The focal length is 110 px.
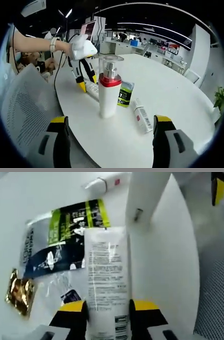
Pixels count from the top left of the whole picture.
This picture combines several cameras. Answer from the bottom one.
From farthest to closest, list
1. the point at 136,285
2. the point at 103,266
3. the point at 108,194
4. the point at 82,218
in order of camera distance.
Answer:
the point at 108,194 → the point at 82,218 → the point at 136,285 → the point at 103,266

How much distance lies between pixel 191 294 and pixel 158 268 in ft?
0.23

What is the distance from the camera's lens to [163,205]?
189 millimetres

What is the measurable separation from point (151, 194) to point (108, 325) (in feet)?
0.46

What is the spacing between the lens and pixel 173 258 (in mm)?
148

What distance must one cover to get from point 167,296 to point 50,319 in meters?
0.16

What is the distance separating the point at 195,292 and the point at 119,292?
0.13 metres

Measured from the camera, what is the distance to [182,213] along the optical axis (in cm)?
18.5

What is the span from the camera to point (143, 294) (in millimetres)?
129

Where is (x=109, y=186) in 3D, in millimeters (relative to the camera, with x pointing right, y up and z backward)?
(-3, 134, -183)

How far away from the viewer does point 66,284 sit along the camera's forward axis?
128 mm

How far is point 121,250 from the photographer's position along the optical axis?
0.12m

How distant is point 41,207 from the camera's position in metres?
0.18

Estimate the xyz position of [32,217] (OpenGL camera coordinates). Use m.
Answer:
(-0.158, 0.077, -0.169)

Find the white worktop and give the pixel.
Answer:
(4, 224)

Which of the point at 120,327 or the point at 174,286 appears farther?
the point at 174,286

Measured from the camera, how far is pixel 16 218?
0.561ft

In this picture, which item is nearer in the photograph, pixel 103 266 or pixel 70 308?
pixel 70 308
